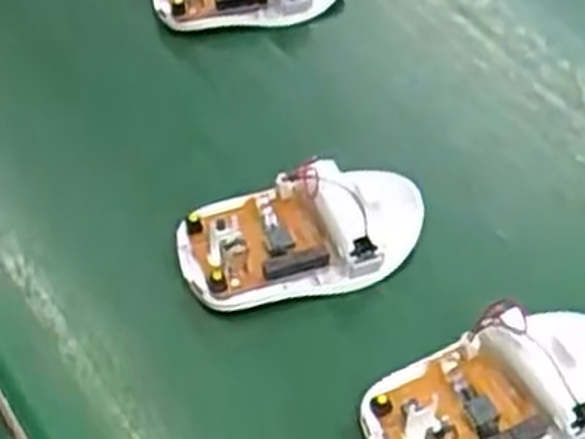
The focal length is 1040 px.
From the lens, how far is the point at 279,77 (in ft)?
1.732

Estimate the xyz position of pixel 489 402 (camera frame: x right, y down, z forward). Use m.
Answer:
(0.069, 0.064, 0.360)

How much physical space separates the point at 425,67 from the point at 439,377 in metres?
0.188

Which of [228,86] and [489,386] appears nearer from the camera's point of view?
[489,386]

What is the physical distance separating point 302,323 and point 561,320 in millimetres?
97

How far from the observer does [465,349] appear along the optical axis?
37.2cm

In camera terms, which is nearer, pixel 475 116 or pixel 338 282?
pixel 338 282

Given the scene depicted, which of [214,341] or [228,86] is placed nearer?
[214,341]

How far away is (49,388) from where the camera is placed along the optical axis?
378 millimetres

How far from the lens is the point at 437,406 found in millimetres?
359

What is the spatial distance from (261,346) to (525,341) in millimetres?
96

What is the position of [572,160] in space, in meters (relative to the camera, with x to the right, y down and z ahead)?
(0.122, -0.026, 0.451)

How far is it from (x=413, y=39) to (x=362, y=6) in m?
0.036

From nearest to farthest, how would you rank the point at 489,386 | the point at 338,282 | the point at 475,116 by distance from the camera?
the point at 489,386, the point at 338,282, the point at 475,116

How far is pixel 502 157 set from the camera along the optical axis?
0.456 metres

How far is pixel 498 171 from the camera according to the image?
45.2 cm

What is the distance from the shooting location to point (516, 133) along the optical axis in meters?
0.464

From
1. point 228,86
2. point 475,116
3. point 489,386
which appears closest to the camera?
point 489,386

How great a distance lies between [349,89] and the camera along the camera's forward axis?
0.530 meters

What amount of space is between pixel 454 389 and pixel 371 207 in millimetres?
79

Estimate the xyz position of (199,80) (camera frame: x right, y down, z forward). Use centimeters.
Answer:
(-4.7, -7.0, 52.9)

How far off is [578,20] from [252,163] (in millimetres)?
180

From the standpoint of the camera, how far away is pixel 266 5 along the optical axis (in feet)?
1.697
